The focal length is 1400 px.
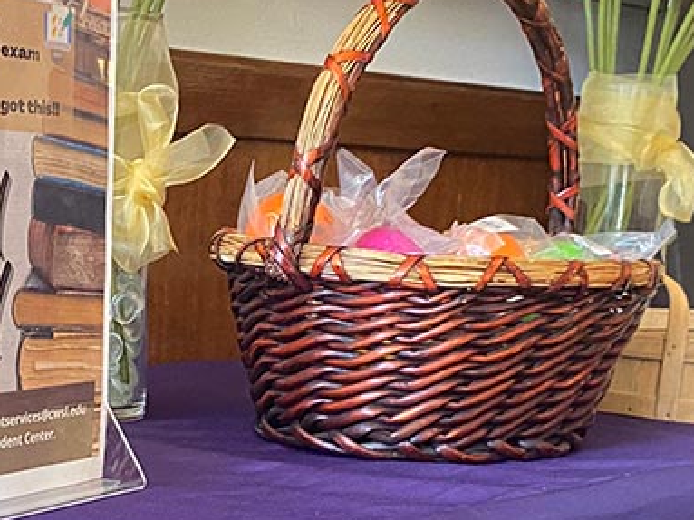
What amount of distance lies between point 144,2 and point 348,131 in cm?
54

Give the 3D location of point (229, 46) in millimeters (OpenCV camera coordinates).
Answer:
(-107, -194, 1266)

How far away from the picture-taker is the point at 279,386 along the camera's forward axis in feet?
2.60

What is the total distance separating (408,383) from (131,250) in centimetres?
17

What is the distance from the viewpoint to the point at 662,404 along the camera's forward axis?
0.99 m

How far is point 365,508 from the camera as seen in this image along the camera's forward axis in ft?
2.14

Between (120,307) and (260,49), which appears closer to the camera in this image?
(120,307)

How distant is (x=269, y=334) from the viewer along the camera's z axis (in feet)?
2.57

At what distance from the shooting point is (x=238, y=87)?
4.01 feet

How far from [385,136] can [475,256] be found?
0.64 metres

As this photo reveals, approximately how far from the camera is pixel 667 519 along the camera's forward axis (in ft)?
2.36

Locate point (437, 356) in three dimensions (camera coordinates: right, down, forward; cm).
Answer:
(5, 5, 74)

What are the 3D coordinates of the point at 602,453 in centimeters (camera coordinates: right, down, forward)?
(14, 11, 84)

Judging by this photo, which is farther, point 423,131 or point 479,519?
point 423,131

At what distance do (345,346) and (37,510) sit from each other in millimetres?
215

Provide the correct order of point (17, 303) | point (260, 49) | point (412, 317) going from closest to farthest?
point (17, 303) → point (412, 317) → point (260, 49)

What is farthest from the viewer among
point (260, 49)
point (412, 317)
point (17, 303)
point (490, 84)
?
point (490, 84)

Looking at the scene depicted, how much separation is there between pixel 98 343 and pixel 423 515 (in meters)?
0.17

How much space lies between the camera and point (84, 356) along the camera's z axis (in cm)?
64

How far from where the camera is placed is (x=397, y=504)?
2.19 ft

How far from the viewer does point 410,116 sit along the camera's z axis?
4.65ft

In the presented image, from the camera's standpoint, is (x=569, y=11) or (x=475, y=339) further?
(x=569, y=11)

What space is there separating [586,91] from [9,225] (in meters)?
0.76
